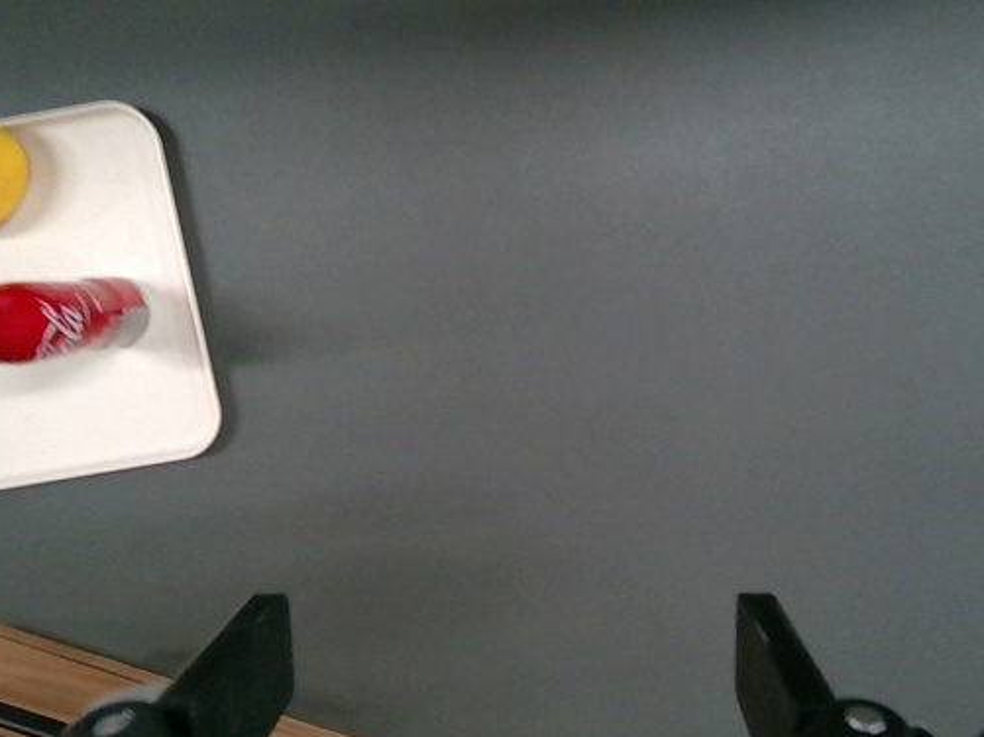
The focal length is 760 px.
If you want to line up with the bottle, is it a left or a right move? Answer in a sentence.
Relative to my fingers, the bottle is on my left.

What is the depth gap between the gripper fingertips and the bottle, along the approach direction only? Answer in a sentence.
Along the tool axis, the bottle sits beyond the tool tip by 279 mm.

